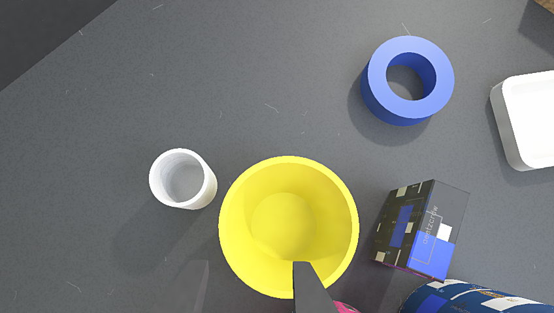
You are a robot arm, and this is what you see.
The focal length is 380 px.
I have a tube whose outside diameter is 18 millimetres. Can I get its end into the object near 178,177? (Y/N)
Y.
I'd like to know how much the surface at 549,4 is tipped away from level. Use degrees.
90
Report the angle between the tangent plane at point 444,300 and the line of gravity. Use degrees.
0
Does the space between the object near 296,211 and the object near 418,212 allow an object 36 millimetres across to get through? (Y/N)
N.
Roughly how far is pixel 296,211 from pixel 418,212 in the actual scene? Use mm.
76
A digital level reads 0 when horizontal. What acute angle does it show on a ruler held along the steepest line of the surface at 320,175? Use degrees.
77
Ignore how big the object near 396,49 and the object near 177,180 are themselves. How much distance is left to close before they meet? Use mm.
108
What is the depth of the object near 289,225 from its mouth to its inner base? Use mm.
46
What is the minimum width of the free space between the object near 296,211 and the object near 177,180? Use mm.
12
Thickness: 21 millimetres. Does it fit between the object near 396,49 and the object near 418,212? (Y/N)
Y.
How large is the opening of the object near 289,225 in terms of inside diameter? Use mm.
62
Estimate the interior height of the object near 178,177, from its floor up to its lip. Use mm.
42
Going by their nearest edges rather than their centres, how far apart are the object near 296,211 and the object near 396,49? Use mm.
64
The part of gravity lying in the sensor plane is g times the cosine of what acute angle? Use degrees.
79
